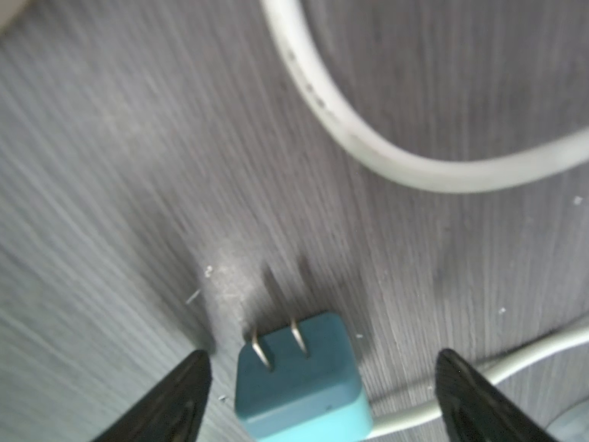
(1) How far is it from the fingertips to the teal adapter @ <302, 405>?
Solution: 17 millimetres
